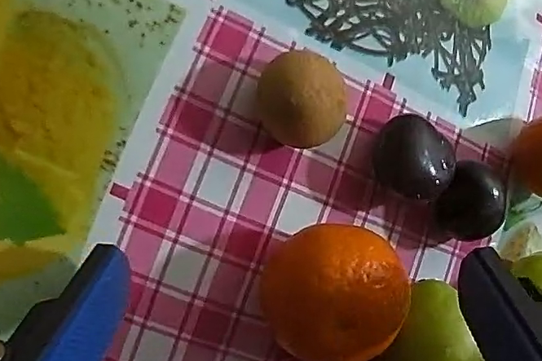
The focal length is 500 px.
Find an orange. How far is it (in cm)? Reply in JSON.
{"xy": [334, 288], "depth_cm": 11.5}
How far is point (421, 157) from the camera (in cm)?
14.3
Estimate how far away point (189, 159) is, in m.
0.140
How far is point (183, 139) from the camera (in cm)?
14.0
